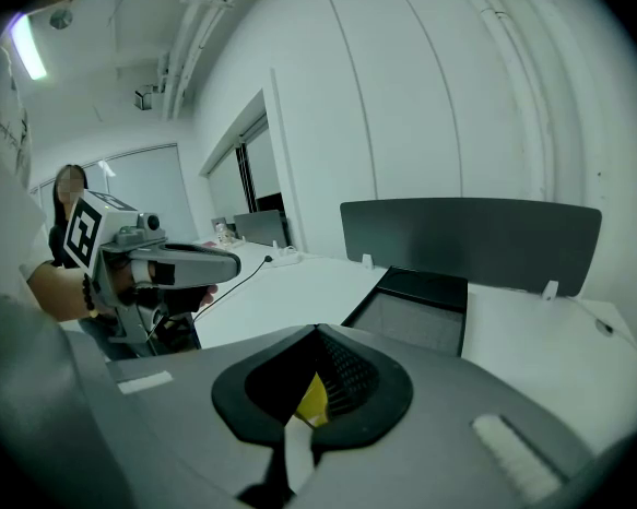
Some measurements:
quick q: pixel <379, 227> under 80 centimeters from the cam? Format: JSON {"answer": true}
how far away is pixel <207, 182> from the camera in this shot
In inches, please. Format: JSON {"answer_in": 88.9}
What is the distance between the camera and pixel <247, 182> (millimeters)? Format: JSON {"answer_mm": 1486}
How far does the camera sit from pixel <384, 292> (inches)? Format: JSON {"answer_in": 14.7}
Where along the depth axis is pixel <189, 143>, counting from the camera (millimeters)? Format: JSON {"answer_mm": 1897}
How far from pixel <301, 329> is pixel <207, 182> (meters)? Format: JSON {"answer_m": 3.077}
